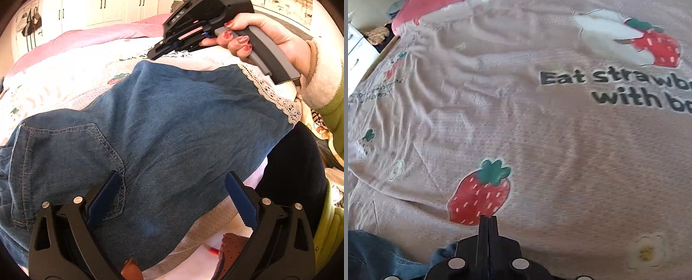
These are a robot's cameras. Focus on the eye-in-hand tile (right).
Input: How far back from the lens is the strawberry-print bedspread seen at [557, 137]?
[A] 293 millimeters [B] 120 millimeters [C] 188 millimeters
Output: [C]
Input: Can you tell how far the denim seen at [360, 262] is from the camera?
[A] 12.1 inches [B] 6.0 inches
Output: [B]
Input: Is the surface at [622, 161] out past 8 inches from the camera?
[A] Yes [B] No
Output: [B]
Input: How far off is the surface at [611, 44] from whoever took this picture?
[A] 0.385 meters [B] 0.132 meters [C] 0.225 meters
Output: [C]
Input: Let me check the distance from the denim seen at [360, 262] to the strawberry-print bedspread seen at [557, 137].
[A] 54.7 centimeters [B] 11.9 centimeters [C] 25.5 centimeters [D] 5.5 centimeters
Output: [C]
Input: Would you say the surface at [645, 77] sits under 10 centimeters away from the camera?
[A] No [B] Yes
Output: [A]
